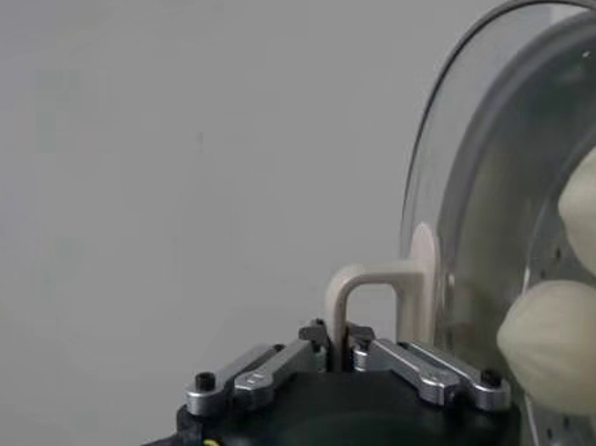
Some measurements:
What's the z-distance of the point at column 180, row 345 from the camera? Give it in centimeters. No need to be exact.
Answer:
56 cm
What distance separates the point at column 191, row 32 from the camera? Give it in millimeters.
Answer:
539 mm
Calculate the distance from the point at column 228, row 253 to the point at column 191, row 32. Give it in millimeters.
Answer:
279 mm
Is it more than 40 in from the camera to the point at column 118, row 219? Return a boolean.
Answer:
false
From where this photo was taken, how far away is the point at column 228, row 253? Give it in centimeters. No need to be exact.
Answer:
55 cm
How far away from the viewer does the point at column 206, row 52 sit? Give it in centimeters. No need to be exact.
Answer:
54 cm
